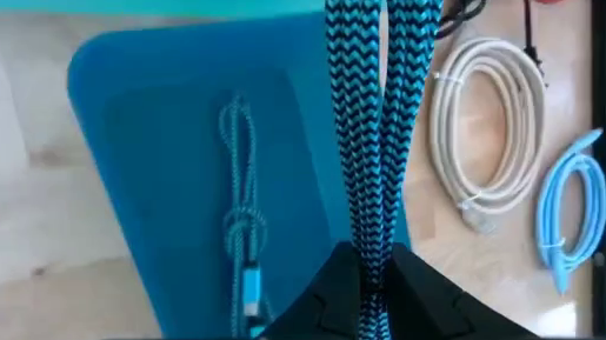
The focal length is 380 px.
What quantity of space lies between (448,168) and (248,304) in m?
0.186

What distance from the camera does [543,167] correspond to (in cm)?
36.2

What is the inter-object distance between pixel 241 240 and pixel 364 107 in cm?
15.3

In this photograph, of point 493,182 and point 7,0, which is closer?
point 7,0

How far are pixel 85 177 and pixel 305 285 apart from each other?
0.443 ft

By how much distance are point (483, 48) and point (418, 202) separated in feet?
0.451

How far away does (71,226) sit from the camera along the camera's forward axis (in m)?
0.181

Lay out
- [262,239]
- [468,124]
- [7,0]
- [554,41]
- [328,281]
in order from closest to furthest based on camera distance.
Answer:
[328,281] → [7,0] → [262,239] → [468,124] → [554,41]

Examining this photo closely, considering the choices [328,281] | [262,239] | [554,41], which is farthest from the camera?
[554,41]

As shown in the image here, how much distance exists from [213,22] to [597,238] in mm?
442

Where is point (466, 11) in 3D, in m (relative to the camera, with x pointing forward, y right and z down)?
(0.289, 0.126, -0.122)

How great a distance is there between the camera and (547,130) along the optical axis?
36.2 centimetres

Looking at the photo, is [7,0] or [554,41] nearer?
[7,0]

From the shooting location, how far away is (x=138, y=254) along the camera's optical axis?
7.54 inches

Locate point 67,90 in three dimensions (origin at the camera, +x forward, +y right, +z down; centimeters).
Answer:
(17.8, -10.4, -3.5)

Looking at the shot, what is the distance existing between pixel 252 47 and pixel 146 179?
0.085 meters

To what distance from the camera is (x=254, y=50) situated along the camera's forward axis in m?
0.203

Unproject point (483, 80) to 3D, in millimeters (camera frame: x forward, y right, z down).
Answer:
(311, 151, -75)

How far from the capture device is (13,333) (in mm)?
173

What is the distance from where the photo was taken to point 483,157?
0.317 metres

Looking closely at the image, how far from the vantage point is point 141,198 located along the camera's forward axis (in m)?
0.191

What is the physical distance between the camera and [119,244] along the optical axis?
0.191m

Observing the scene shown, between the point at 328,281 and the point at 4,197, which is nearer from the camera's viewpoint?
the point at 328,281
